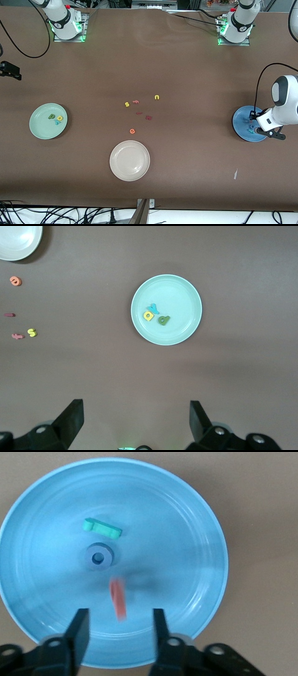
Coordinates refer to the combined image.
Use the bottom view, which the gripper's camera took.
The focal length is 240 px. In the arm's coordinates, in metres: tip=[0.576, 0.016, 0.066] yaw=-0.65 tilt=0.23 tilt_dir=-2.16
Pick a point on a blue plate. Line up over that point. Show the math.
Blue plate: pixel (46, 533)
Going straight down, the gripper lands at: (123, 574)
Gap right in the picture ≈ -0.066 m
Gap up in the picture ≈ 0.043 m
Picture right, in the arm's axes = (cos(yaw), sin(yaw)) = (cos(-0.65), sin(-0.65)) = (0.796, -0.605)
Picture up, in the arm's axes = (-sin(yaw), cos(yaw)) = (0.605, 0.796)
Move = gap right × picture right + gap up × picture up = -0.066 × (0.796, -0.605) + 0.043 × (0.605, 0.796) = (-0.027, 0.074) m
New position = tip + move = (0.576, 0.016) + (-0.027, 0.074) = (0.549, 0.090) m
Length of the move = √((-0.027)² + 0.074²) = 0.079 m
Lined up to begin with (within 0.02 m)? 0.079 ≥ 0.02, so no
